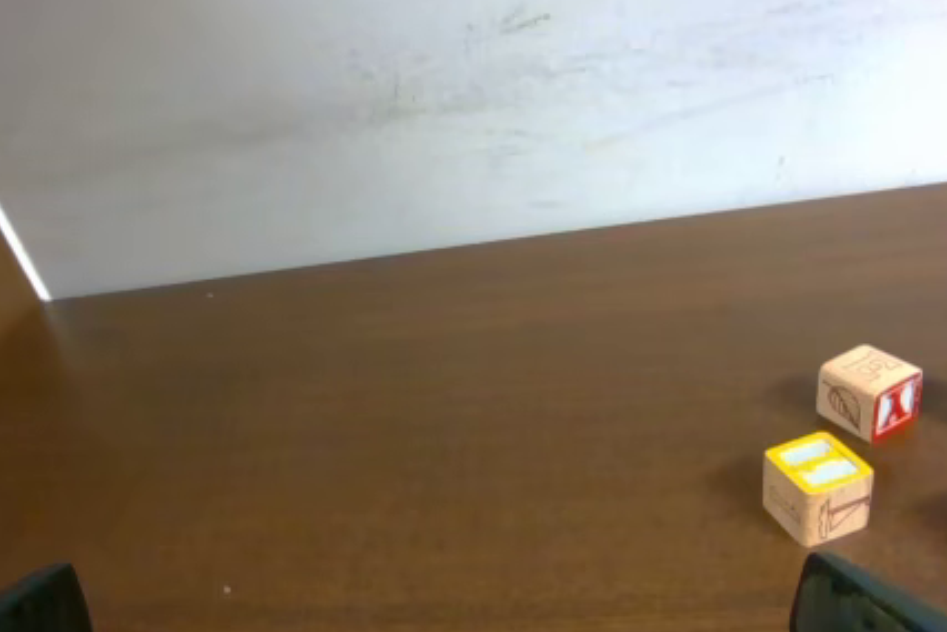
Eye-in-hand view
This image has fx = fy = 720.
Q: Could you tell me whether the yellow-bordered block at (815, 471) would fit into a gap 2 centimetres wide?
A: no
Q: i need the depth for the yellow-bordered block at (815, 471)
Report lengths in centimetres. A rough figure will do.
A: 29 centimetres
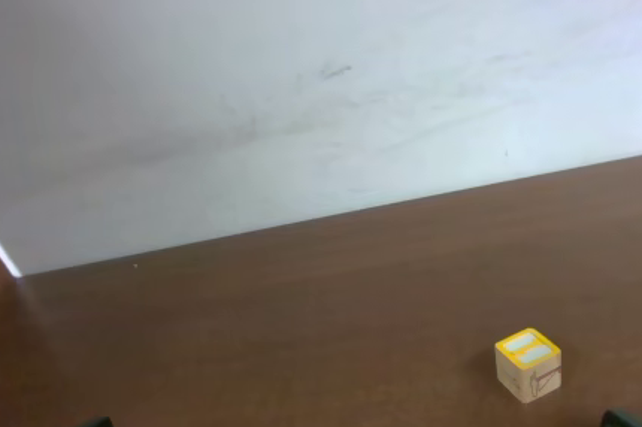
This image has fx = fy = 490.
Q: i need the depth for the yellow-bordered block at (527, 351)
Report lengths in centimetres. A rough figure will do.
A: 30 centimetres
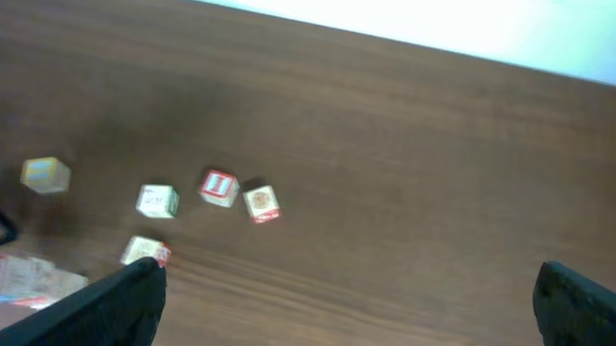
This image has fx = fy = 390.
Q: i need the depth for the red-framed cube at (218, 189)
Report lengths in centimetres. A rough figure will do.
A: 44 centimetres
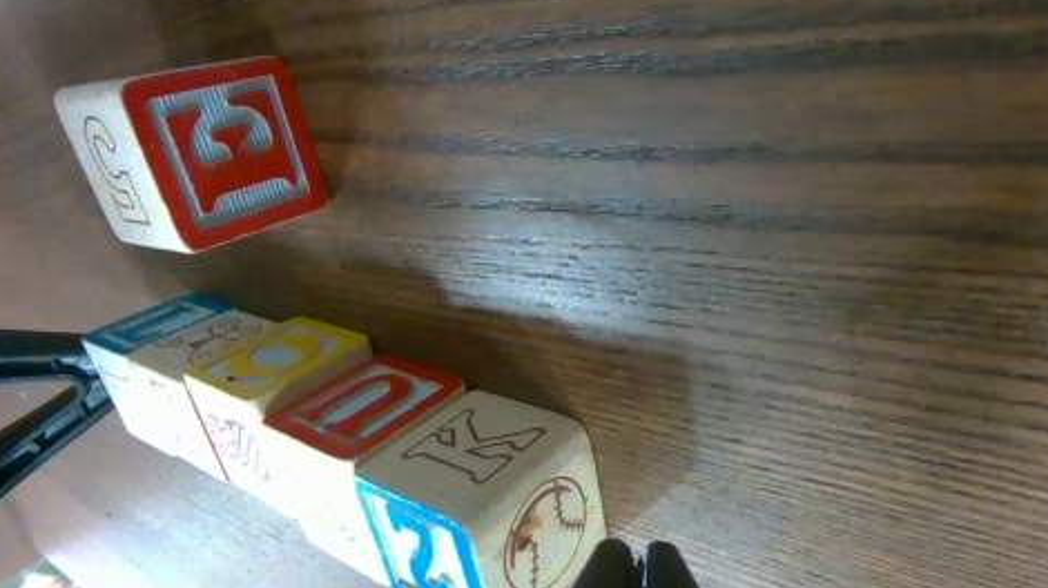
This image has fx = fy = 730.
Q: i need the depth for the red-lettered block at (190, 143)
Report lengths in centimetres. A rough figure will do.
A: 12 centimetres
